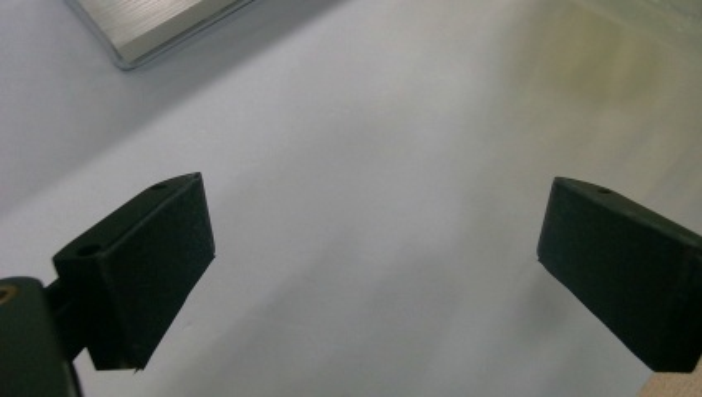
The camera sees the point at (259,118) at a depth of 171 millimetres.
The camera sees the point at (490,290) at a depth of 124 millimetres.
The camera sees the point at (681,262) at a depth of 63 millimetres.
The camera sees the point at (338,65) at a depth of 183 millimetres.
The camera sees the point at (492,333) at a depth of 118 millimetres.
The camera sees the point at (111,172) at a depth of 163 millimetres.
